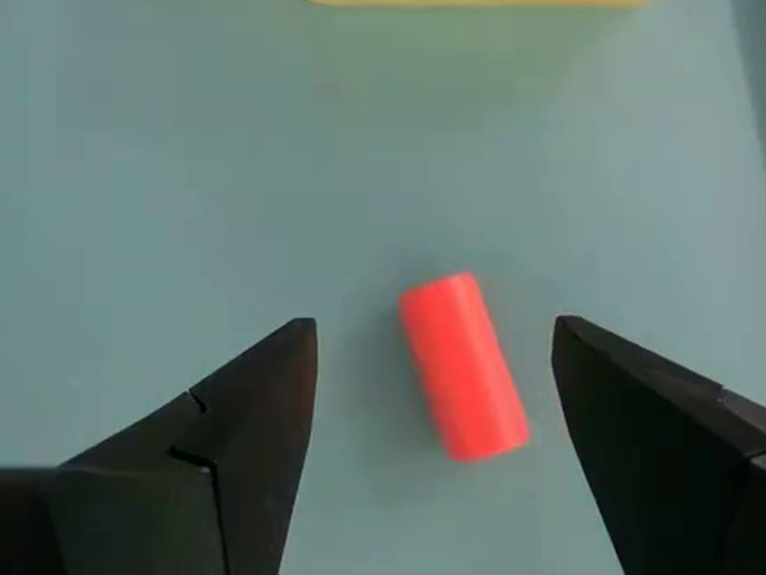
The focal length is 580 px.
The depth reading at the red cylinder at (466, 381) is twenty centimetres.
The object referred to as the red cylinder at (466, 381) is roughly six centimetres long.
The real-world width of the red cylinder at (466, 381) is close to three centimetres.
